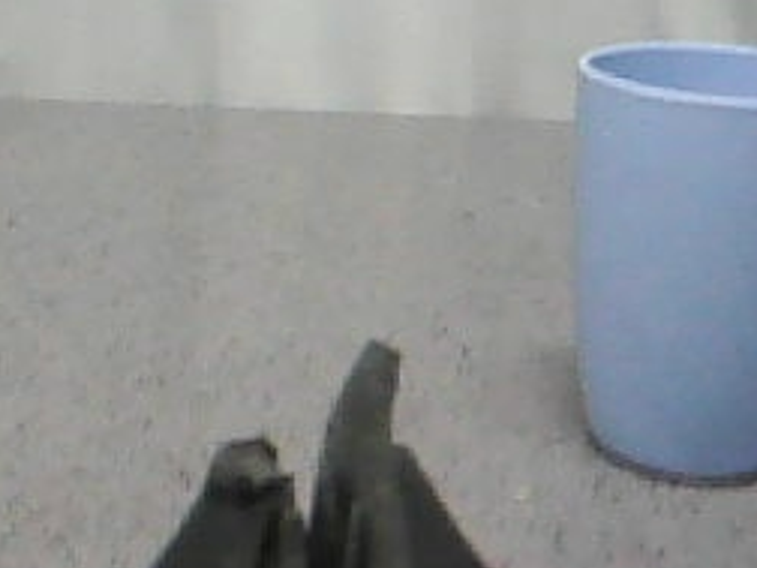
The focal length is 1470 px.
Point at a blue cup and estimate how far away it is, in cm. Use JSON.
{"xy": [725, 151], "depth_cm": 35.8}
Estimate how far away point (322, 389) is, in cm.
44.9
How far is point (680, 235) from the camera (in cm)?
37.0
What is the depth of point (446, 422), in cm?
42.9
